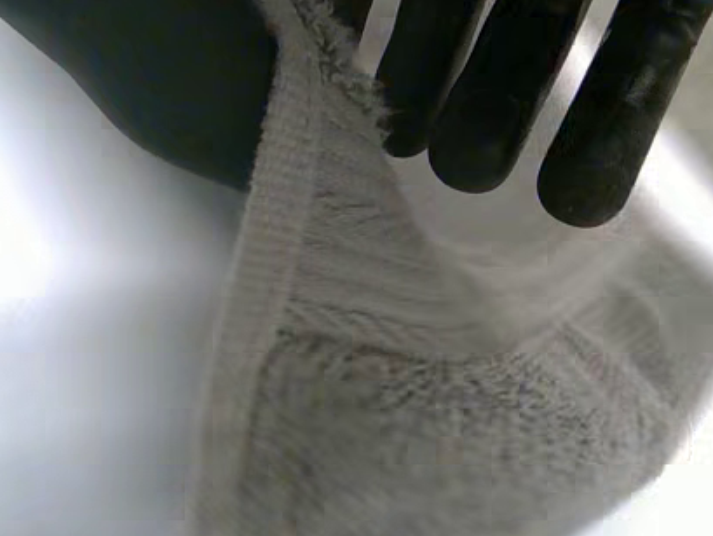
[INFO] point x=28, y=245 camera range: 17.9 centimetres
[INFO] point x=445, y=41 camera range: 13.7 centimetres
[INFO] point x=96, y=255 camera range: 18.7 centimetres
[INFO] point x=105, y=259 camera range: 18.8 centimetres
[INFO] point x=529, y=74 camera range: 12.6 centimetres
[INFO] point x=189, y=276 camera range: 19.8 centimetres
